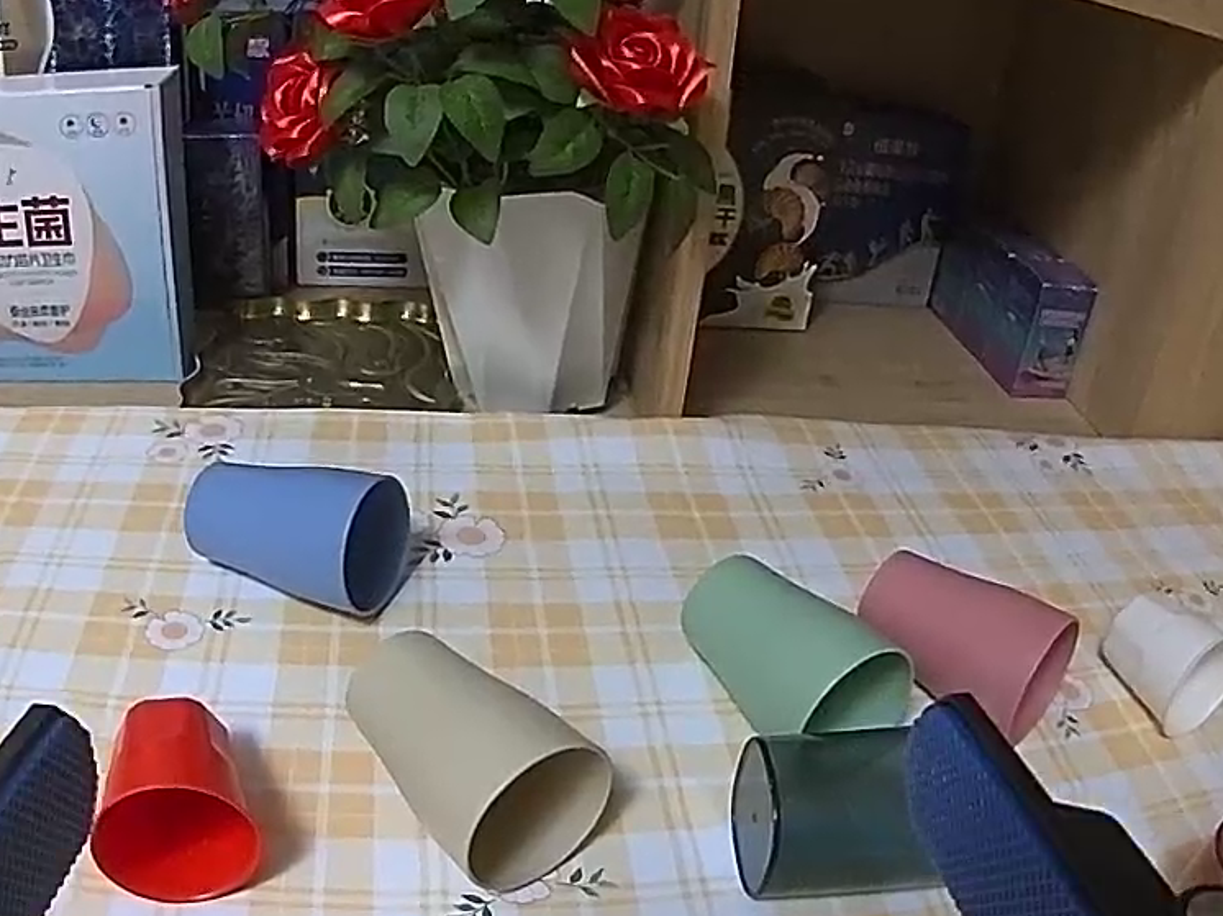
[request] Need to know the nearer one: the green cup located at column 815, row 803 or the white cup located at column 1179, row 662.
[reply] The green cup is the nearer one.
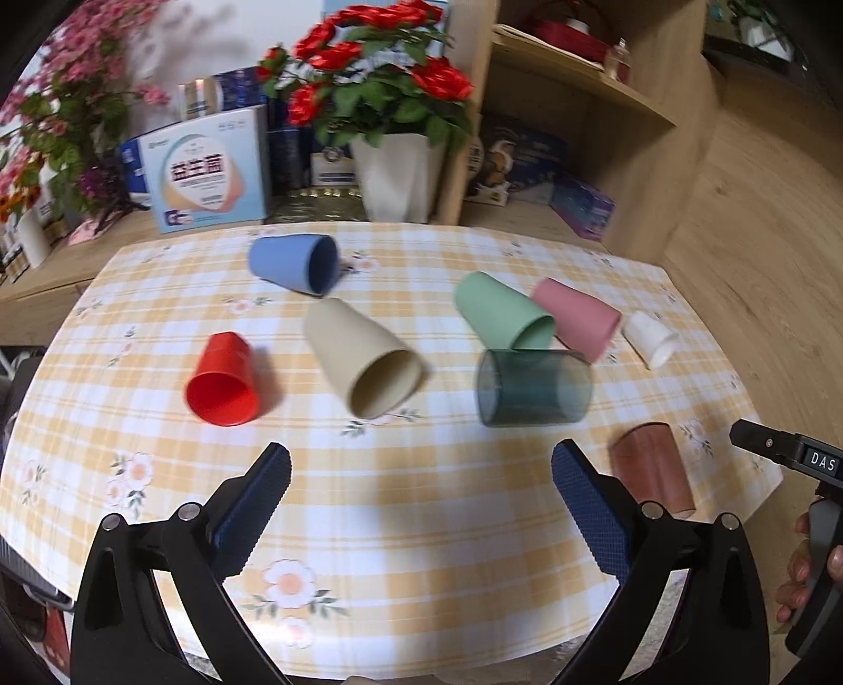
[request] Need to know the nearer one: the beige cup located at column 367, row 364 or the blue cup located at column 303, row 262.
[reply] The beige cup is the nearer one.
